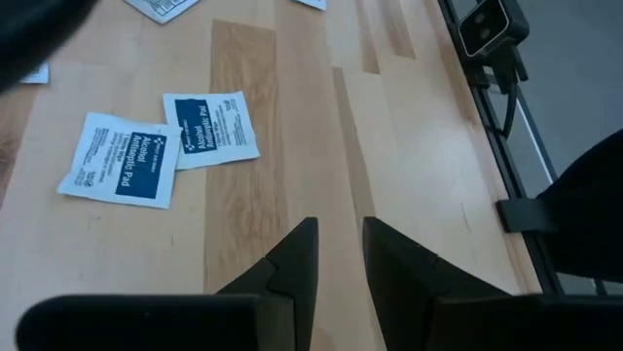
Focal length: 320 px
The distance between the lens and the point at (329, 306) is 7 in.
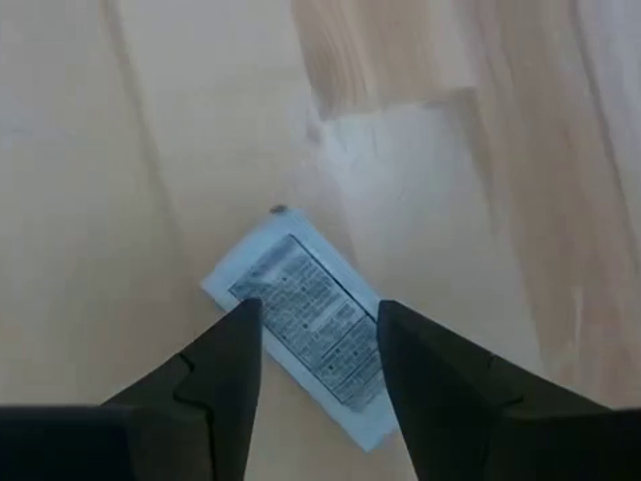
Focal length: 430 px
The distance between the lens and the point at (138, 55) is 4 in.
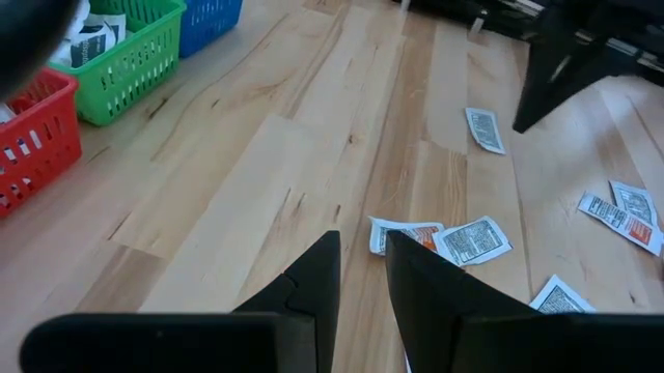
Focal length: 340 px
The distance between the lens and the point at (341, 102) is 12 in.
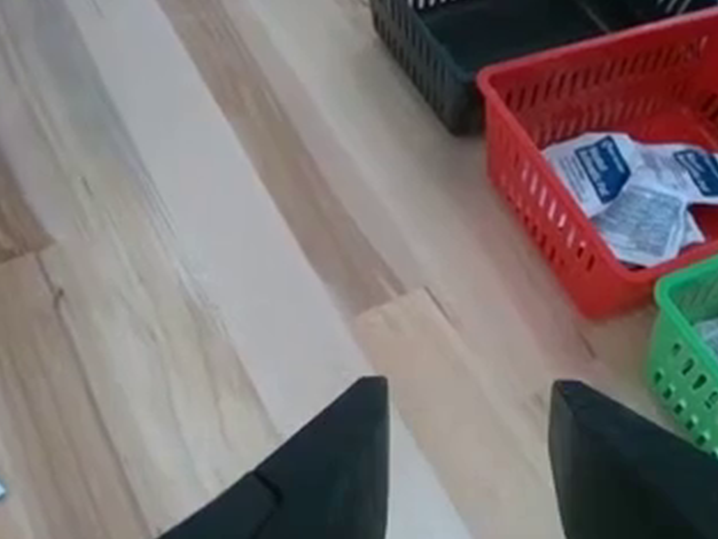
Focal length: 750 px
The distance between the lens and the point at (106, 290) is 12 in.
